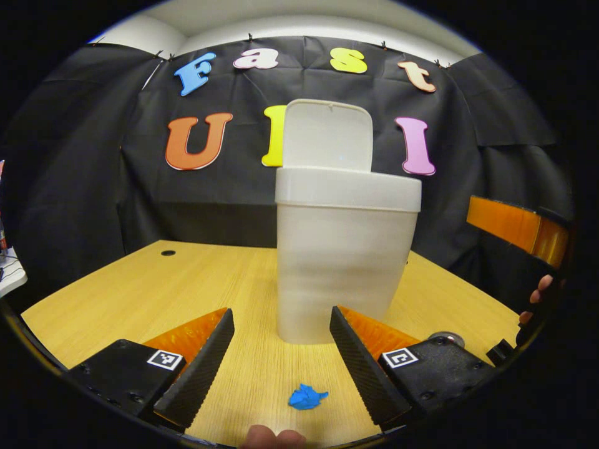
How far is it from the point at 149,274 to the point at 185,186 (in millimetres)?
424

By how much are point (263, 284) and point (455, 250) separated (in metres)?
0.844

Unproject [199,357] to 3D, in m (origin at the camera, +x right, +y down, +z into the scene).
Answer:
(-0.048, 0.075, 0.068)

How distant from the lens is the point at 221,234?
27.64 inches

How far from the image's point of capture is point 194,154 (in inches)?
25.88

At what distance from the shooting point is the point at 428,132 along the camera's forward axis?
0.636m

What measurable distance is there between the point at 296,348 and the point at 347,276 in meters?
0.151

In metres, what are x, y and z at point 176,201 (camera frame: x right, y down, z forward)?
(-0.474, -0.107, 0.665)

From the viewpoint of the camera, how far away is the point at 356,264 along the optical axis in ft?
0.707

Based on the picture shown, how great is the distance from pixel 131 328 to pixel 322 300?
313 millimetres

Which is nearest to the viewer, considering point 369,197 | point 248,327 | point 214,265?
point 369,197

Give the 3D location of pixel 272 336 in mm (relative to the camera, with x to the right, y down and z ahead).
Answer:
(-39, 197, 262)

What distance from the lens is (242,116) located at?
0.646 metres

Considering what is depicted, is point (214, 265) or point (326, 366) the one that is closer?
point (326, 366)

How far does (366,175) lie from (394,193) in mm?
40

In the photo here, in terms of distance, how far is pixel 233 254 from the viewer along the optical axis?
1.996 ft

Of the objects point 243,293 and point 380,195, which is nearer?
point 380,195

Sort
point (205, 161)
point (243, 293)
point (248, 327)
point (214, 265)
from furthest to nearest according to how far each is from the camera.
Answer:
point (205, 161) > point (214, 265) > point (243, 293) > point (248, 327)

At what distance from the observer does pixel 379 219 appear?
0.204m

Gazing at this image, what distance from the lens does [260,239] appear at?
71.5cm

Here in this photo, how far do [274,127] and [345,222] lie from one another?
62.9 centimetres

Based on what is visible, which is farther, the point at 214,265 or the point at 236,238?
the point at 236,238

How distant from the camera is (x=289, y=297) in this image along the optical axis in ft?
0.727
